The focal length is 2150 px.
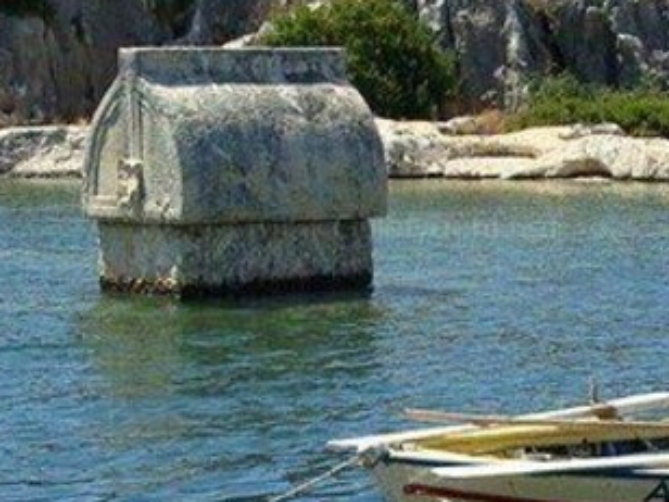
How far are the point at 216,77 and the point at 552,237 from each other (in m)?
11.9

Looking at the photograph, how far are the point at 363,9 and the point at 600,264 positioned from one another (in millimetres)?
35744

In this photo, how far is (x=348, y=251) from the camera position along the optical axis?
2811cm

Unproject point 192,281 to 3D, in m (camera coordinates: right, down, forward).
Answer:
(-1.77, 0.38, 26.98)

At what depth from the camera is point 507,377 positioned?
20939mm

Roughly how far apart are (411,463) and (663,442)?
95.5 inches

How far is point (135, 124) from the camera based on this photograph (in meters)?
26.6

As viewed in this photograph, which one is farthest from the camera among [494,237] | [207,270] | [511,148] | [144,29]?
[144,29]

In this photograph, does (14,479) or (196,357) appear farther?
(196,357)

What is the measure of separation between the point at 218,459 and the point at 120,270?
11.0 m

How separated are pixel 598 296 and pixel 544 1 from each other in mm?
44684

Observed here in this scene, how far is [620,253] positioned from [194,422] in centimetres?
1651

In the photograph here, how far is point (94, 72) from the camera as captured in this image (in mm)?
71196

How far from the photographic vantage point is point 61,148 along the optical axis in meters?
60.0

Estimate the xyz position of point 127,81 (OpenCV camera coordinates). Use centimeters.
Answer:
(-255, -209, 2658)

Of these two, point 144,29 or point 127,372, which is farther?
point 144,29

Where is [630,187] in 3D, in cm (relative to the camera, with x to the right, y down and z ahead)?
(724, -154, 5221)

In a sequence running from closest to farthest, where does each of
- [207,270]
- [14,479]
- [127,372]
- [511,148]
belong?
[14,479] → [127,372] → [207,270] → [511,148]

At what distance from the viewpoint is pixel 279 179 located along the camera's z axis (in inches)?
1050

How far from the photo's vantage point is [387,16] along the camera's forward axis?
6731cm

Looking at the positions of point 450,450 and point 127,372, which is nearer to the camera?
point 450,450

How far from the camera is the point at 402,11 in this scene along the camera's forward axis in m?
69.1

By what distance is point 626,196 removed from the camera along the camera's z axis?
48587mm
